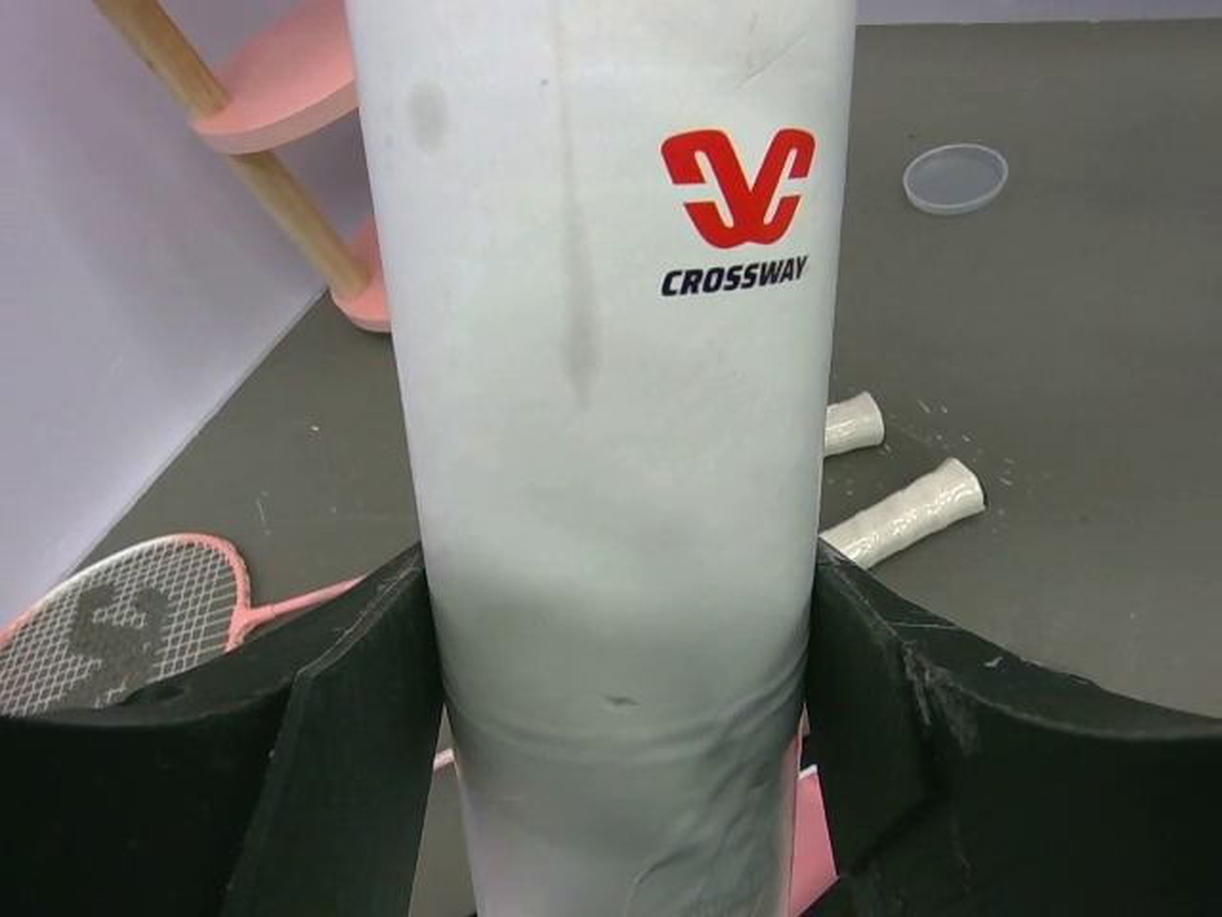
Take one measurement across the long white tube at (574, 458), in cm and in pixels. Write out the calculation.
Real span ≈ 5.7 cm
Endpoints: (411, 458), (821, 458)
Span in the image = 821 - 411 = 410 px
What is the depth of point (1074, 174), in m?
0.490
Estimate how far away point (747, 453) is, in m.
0.093
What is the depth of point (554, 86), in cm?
7.4
